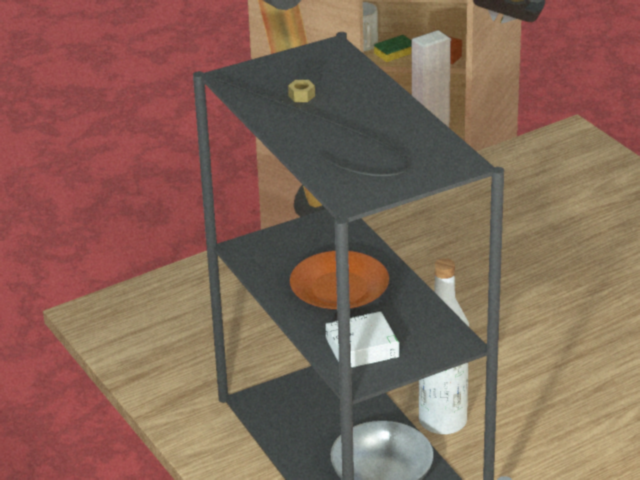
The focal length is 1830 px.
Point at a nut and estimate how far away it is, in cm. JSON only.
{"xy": [301, 90], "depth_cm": 254.2}
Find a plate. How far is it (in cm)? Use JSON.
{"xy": [321, 279], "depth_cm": 270.4}
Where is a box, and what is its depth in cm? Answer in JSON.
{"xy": [366, 339], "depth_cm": 254.5}
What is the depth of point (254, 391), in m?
2.97
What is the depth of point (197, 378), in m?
3.01
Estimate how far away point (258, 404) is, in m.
2.94
